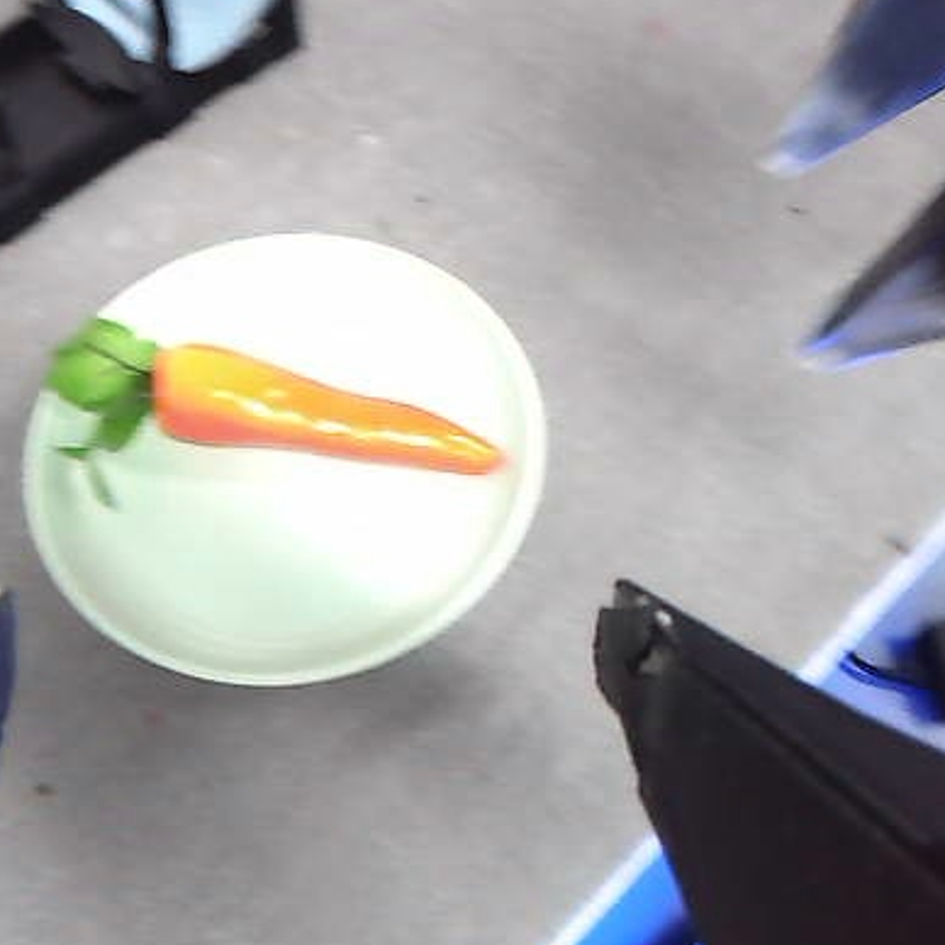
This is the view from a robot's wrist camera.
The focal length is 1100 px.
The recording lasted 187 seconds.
how far forward must the claw go to be level with the green plate @ (283, 568) -> 26.4 cm
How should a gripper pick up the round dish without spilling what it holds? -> Grip the rim gently and keep it level.
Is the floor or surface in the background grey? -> Yes, the surface in the background is grey.
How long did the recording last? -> 187 seconds
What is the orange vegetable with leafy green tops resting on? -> The carrot is resting on a pale plate.
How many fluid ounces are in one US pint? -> 16 fluid ounces
Is the green plate @ (283, 568) on the gripper's right or left side? -> Left
